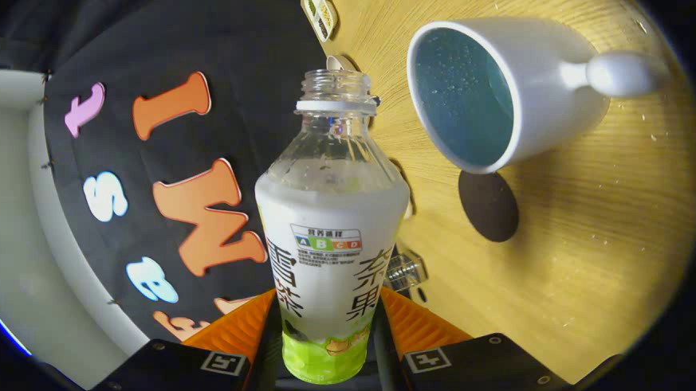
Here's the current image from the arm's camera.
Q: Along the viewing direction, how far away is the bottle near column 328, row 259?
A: 85mm
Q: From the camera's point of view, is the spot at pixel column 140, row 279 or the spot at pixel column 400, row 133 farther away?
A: the spot at pixel column 140, row 279
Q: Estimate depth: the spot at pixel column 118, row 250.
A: 651mm
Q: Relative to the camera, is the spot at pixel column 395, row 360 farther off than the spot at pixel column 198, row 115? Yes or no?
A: no
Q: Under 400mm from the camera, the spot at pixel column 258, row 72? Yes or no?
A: no
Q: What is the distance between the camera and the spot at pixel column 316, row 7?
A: 414mm
